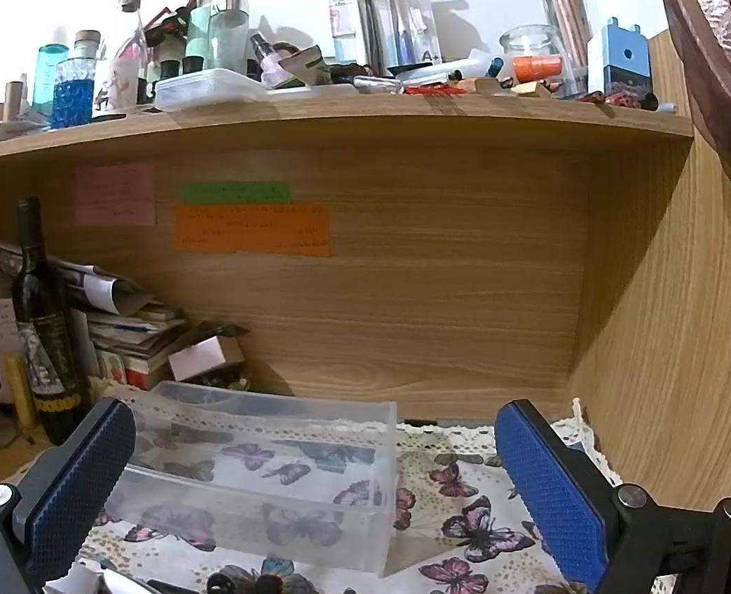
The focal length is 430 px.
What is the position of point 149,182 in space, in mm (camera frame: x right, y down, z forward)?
(-289, -155, 513)

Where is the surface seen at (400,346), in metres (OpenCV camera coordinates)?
(0.045, 0.062, 0.539)

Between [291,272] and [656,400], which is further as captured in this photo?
[291,272]

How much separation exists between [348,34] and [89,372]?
50.4cm

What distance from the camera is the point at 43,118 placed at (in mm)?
346

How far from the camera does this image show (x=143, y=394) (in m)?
0.414

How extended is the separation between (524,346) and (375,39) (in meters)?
0.407

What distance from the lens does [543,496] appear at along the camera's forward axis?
0.086 meters

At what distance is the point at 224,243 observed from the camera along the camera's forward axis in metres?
0.526

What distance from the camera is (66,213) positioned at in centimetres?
53.2

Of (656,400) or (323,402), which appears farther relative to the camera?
(323,402)

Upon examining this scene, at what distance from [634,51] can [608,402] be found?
1.129 feet

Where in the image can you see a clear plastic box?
(256, 485)

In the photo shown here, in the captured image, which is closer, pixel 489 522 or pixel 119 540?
pixel 119 540

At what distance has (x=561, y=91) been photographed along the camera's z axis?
0.288 metres

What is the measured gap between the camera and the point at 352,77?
0.289 meters

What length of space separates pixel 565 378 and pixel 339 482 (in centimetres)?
32.6

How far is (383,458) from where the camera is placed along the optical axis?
0.379m
